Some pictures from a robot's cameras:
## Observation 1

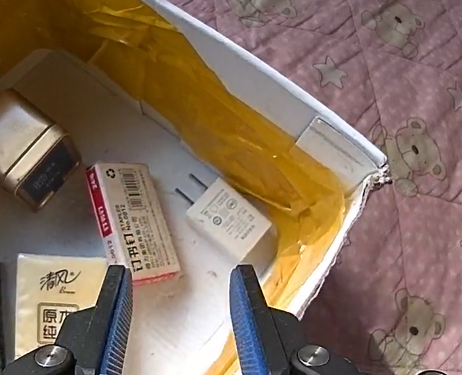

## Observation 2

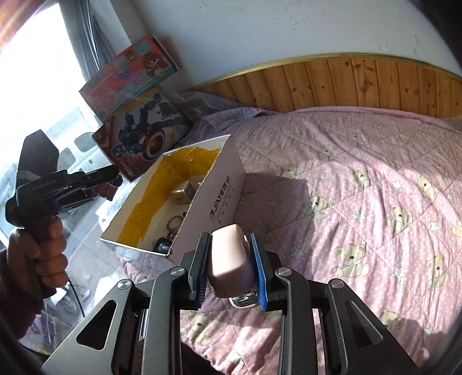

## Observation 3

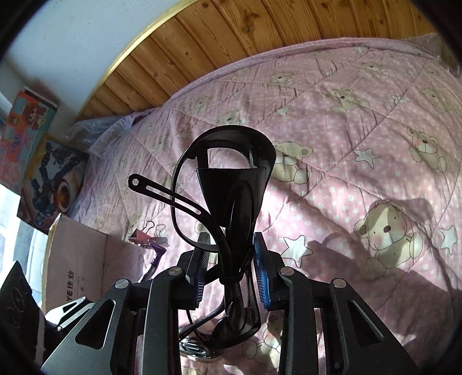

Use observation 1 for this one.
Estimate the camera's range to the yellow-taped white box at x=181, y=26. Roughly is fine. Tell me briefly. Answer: Maybe 167 mm.
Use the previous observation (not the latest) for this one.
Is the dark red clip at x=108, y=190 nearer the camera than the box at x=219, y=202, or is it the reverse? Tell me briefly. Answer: The dark red clip is closest.
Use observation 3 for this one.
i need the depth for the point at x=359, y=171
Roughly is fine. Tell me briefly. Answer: It's 137 mm away.
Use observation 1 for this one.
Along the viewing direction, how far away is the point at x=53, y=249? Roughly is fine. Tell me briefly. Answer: Estimated at 242 mm.
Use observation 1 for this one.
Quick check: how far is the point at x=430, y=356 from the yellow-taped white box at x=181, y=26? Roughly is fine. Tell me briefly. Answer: It comes to 269 mm.
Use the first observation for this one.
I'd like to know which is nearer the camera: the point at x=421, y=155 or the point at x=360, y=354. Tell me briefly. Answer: The point at x=360, y=354 is nearer the lens.
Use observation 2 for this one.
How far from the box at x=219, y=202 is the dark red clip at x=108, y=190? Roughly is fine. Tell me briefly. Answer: Around 196 mm.
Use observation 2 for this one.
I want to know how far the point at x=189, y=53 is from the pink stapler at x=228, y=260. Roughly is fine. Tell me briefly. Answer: Just about 1018 mm.
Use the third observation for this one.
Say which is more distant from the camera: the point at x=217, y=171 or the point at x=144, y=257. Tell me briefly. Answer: The point at x=144, y=257 lies farther out.
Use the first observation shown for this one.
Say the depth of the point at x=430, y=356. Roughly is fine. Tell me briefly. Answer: Roughly 257 mm from the viewpoint.
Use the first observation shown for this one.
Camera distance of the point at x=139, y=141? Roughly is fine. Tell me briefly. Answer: 270 mm or so.
